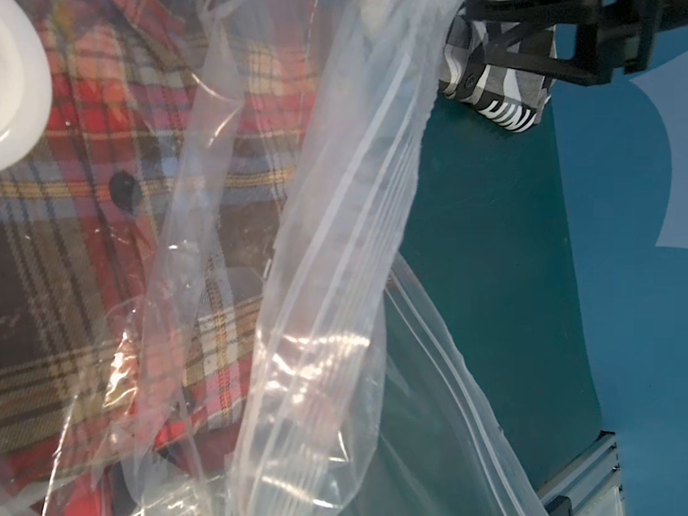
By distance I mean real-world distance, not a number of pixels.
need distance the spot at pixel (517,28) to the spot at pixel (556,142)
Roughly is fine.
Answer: Approximately 13 inches
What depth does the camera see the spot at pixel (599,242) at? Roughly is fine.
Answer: Approximately 25 inches
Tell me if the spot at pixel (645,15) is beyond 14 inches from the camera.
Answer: No
